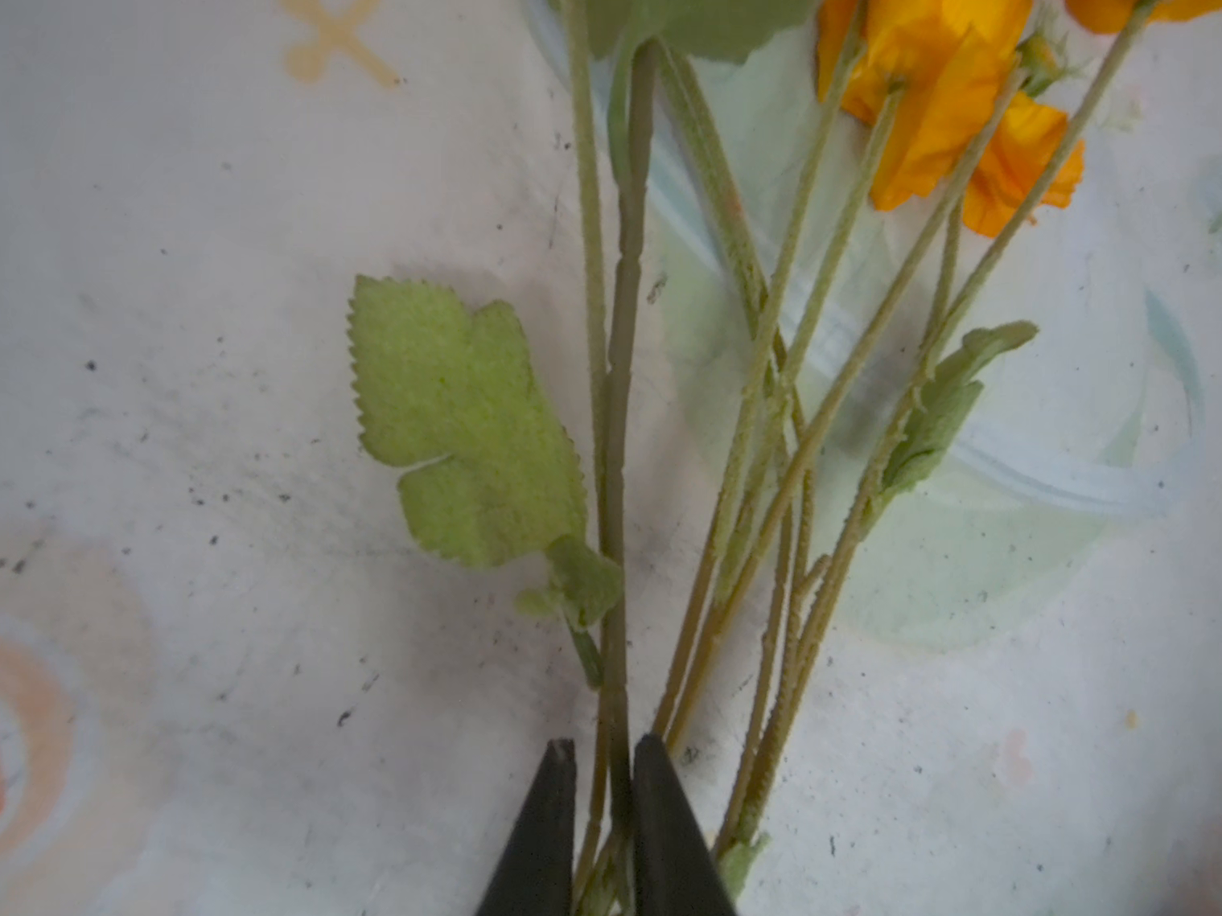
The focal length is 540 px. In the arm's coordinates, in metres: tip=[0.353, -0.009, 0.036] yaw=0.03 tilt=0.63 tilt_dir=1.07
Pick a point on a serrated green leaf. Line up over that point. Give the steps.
Serrated green leaf: pixel (464, 434)
Spot straight below the gripper: (563, 723)
Error right in the picture ≈ -0.022 m
Error up in the picture ≈ 0.058 m
Picture right, in the arm's axes = (cos(yaw), sin(yaw)) = (cos(0.03), sin(0.03)) = (1.000, 0.030)
Picture up, in the arm's axes = (-sin(yaw), cos(yaw)) = (-0.030, 1.000)
Move = error right × picture right + error up × picture up = -0.022 × (1.000, 0.030) + 0.058 × (-0.030, 1.000) = (-0.024, 0.057) m
New position = tip + move = (0.353, -0.009) + (-0.024, 0.057) = (0.329, 0.048) m
Length of the move = √((-0.024)² + 0.057²) = 0.062 m
Lined up already (within 0.02 m)? 0.062 ≥ 0.02, so no
